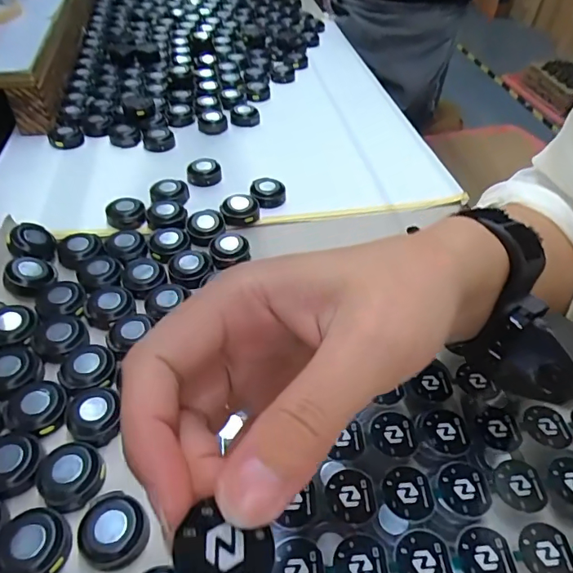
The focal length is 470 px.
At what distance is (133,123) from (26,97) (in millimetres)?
92

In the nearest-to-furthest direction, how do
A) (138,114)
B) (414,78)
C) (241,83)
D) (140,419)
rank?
(140,419) < (138,114) < (241,83) < (414,78)

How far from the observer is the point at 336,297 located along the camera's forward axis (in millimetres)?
147

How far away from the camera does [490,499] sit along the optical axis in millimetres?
219

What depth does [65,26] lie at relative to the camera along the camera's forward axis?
1.812 feet

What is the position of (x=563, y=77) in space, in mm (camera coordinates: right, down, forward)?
(1249, -940, 2106)

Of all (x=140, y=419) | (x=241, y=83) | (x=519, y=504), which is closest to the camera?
(x=140, y=419)

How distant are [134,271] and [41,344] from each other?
0.074 metres

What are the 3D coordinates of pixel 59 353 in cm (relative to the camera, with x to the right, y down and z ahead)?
(-13.2, 3.9, 27.2)

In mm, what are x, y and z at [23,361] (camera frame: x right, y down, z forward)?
(-149, 42, 264)

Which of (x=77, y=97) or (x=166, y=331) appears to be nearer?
(x=166, y=331)

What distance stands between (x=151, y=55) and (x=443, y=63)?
661 millimetres

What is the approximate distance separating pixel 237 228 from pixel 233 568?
0.280 metres

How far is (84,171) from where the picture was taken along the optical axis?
0.445m

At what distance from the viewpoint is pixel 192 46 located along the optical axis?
0.590 metres

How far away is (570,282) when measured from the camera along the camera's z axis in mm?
269

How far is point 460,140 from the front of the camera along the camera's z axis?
3.340 ft

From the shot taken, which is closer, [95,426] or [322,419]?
[322,419]

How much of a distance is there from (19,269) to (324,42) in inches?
20.46

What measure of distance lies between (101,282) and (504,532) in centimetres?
26.7

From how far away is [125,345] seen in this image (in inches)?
10.89

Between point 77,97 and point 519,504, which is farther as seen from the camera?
point 77,97

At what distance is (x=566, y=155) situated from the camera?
0.262 m
